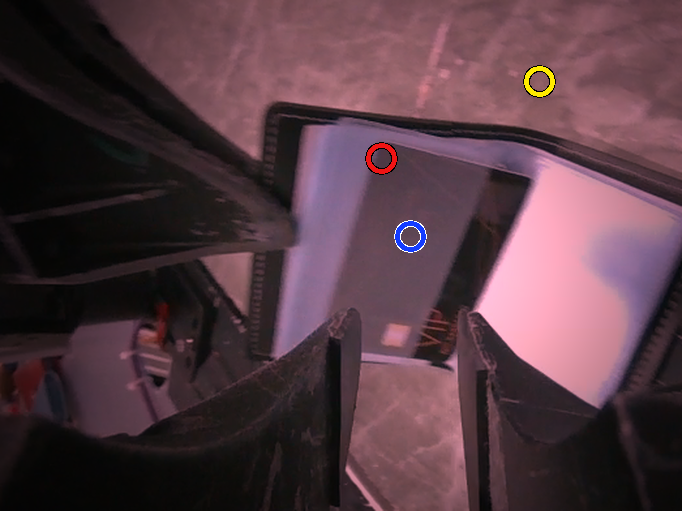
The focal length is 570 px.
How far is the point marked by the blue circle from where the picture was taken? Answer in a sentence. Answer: The camera is separated from the point marked by the blue circle by 190 millimeters.
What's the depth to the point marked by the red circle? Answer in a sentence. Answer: The distance from the camera to the point marked by the red circle comes out to 174 millimeters.
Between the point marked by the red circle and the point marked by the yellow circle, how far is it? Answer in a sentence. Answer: From the point marked by the yellow circle to the point marked by the red circle it is 70 millimeters.
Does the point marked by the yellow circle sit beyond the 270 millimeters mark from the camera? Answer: No
